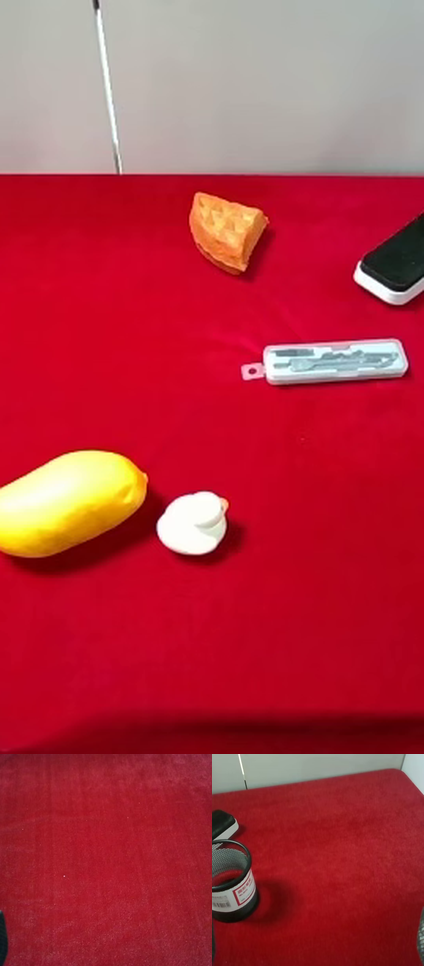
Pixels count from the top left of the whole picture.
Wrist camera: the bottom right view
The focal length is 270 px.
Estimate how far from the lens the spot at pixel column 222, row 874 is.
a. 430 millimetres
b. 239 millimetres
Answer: a.
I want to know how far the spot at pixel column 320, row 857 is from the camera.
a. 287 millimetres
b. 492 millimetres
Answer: b.
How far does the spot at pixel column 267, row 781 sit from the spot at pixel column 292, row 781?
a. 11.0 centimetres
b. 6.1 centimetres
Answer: b.
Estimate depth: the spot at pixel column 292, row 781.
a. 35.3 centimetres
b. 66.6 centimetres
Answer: b.
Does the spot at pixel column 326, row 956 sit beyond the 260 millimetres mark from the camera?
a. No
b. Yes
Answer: b.
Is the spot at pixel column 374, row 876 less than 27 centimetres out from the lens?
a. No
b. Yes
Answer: a.
